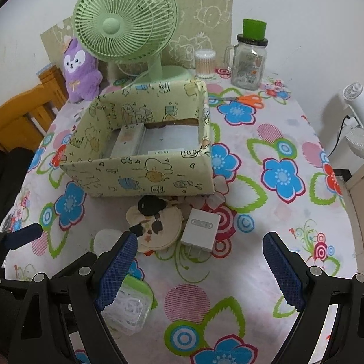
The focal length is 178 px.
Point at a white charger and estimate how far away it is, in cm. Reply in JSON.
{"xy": [201, 230], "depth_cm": 21.1}
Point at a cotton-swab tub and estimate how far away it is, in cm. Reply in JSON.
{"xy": [205, 63], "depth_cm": 38.6}
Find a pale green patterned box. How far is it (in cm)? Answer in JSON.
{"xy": [143, 176], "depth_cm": 19.9}
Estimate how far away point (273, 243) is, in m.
0.097
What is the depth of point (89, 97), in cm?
40.3
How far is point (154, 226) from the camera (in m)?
0.230
